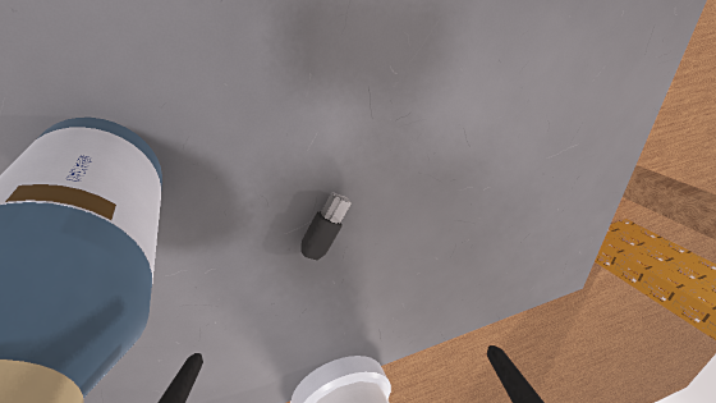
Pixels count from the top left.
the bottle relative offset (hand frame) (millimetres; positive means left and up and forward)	[66, 21, -12]
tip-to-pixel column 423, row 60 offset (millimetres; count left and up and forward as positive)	[-45, 72, 139]
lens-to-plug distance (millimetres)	210
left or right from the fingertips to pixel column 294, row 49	left
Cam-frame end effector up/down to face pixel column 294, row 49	up
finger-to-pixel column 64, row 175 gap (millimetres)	97
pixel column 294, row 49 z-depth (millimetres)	165
